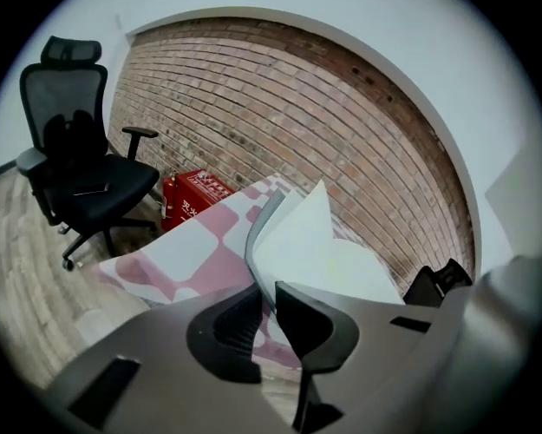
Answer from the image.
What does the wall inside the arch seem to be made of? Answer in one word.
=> Brick
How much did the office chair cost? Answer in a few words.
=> The photo can't tell.
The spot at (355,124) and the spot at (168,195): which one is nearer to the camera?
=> the spot at (355,124)
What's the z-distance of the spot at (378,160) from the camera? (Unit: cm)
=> 47.0 cm
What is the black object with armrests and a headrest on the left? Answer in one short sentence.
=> It is an office chair.
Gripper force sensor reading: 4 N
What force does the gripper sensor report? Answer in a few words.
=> 4 N
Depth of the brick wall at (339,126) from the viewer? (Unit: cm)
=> 46.2 cm
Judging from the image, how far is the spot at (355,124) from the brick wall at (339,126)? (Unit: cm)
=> 7.1 cm
